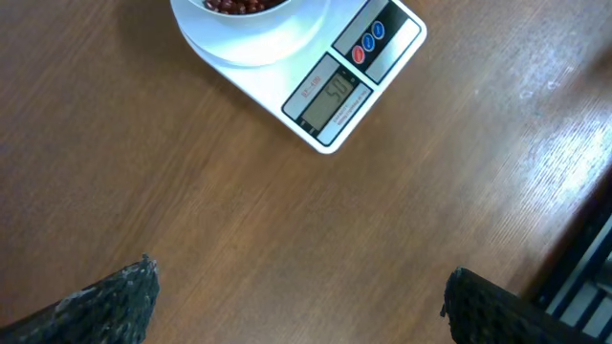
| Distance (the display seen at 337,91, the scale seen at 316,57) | 3.5 centimetres |
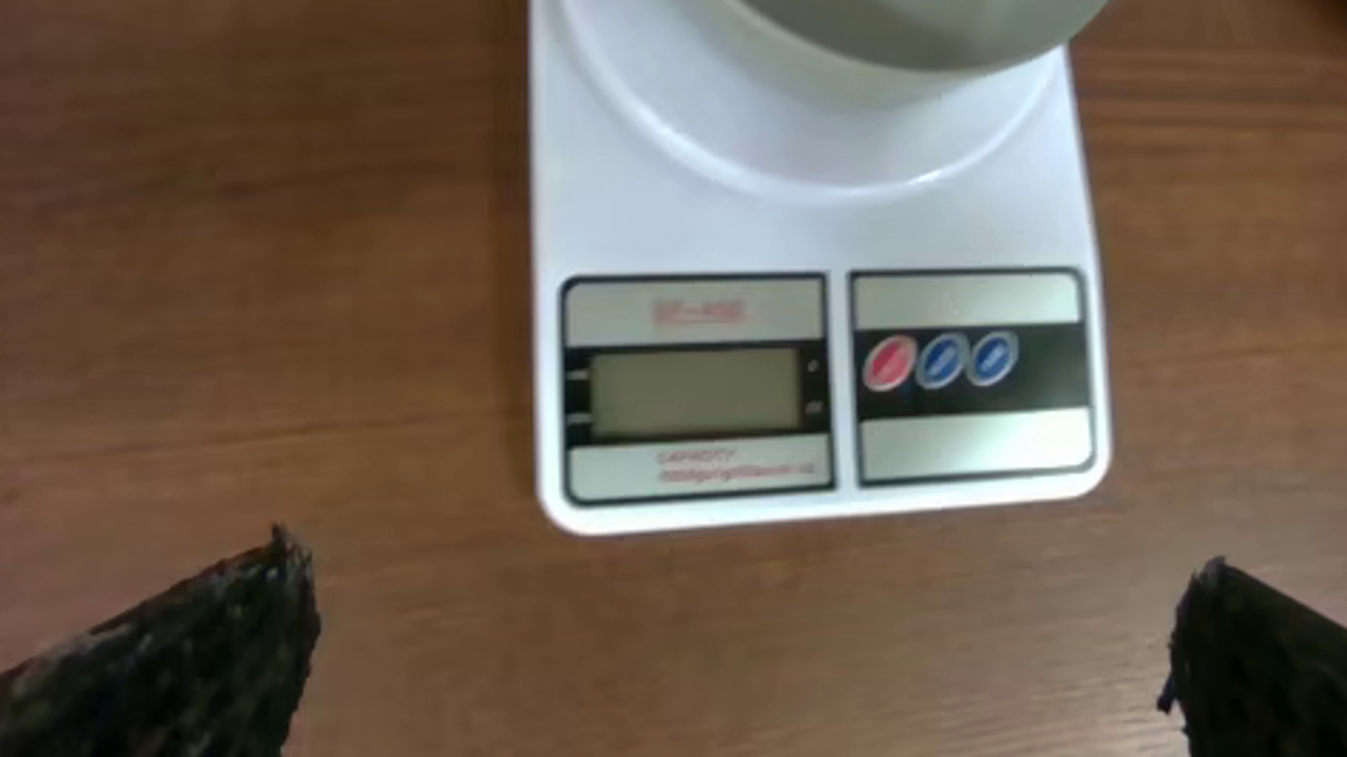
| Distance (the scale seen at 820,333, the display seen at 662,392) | 4.4 centimetres |
